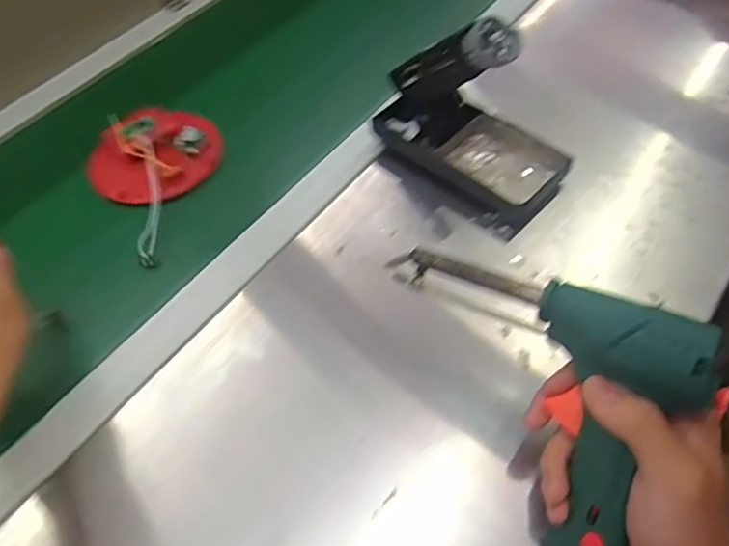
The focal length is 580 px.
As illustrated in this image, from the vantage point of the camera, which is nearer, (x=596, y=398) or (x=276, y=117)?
(x=596, y=398)

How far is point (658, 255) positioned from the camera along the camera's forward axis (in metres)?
0.442

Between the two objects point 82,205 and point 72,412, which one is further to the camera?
point 82,205

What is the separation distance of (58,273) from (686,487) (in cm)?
50.2

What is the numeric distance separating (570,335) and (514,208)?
176 mm

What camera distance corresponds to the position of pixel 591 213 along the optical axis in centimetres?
47.9

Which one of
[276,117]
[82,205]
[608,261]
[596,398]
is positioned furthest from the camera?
[276,117]

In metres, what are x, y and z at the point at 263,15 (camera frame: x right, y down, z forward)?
(-0.142, -0.359, 0.803)

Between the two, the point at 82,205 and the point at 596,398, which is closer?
the point at 596,398

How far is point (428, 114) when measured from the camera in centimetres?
50.5

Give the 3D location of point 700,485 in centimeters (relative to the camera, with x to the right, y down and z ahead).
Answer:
(15.8, 10.0, 27.3)

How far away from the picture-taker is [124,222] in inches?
21.36

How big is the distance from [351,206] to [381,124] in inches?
3.31

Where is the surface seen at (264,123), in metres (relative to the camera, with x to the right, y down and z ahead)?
(-0.160, -0.238, 0.914)

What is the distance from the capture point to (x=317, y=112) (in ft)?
2.869

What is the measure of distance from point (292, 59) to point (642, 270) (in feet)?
1.942

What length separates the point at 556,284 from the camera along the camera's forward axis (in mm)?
324

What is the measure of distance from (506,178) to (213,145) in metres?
0.274

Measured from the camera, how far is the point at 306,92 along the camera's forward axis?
2.825 ft

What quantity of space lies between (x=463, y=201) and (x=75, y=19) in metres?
0.760

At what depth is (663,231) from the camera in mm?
458

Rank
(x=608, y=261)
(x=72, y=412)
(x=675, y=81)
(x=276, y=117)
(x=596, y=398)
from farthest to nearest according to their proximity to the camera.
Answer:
(x=675, y=81)
(x=276, y=117)
(x=608, y=261)
(x=72, y=412)
(x=596, y=398)

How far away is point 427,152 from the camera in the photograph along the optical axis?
49.8 cm
